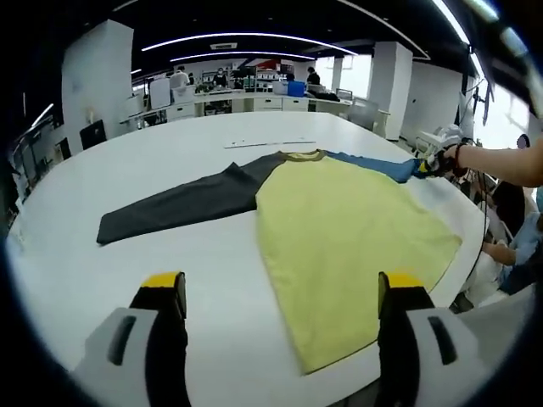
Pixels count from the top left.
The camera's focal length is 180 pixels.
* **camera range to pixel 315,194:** 0.312 meters
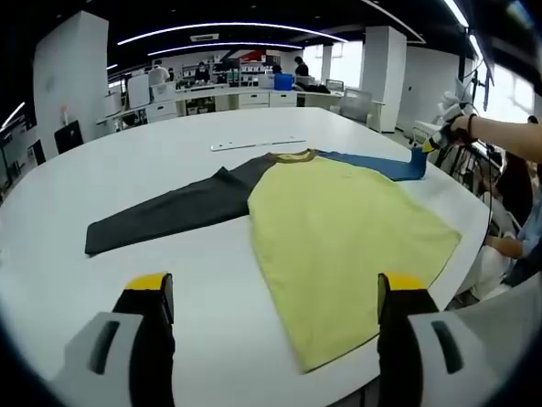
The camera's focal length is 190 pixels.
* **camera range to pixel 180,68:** 4.761 meters
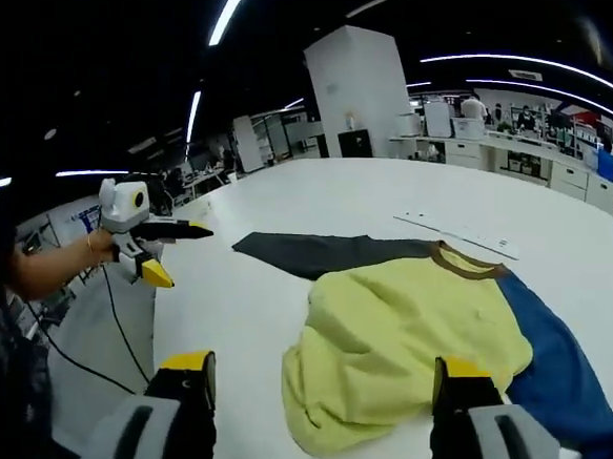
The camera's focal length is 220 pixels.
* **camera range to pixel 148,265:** 0.218 meters
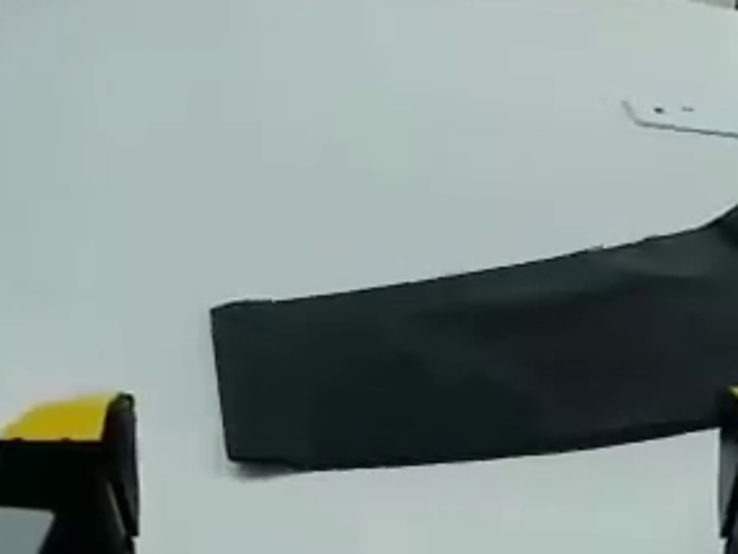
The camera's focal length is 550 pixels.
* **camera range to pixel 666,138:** 0.402 meters
